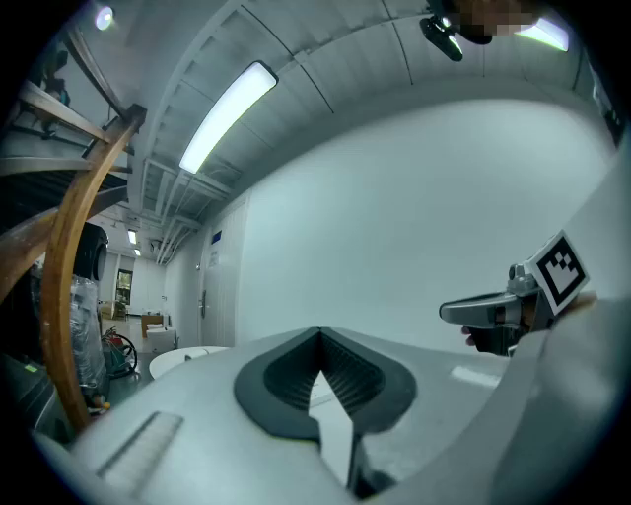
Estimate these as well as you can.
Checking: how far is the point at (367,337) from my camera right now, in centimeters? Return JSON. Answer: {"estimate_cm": 8.7}
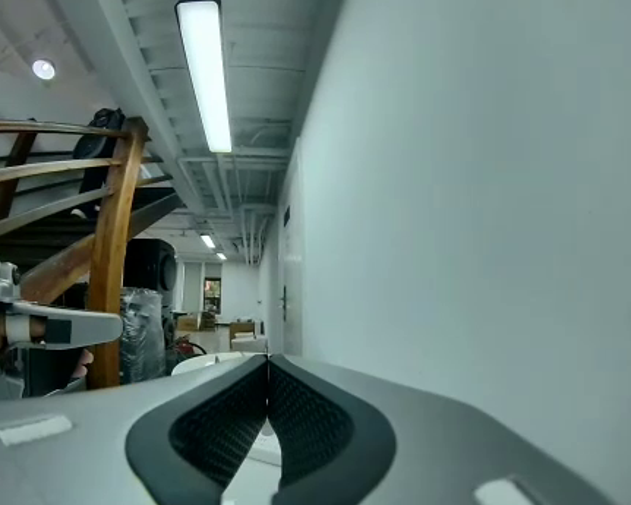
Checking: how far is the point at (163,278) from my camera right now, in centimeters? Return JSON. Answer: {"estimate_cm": 223.2}
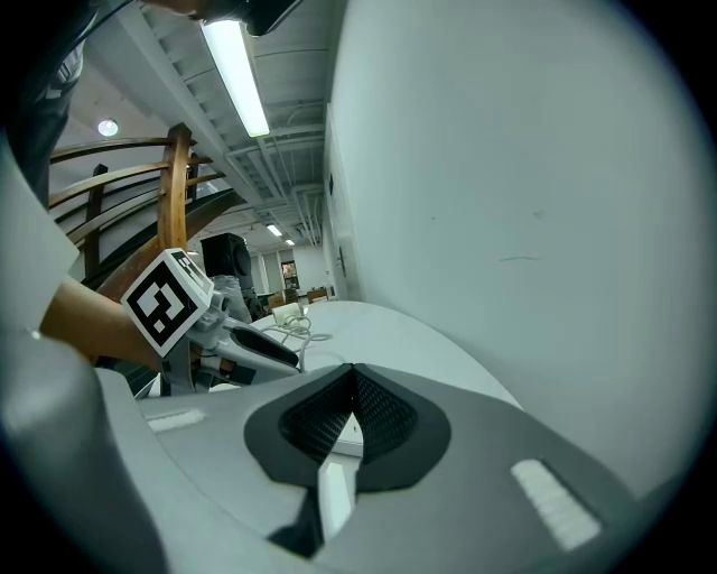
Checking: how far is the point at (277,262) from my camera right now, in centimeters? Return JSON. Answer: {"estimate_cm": 408.3}
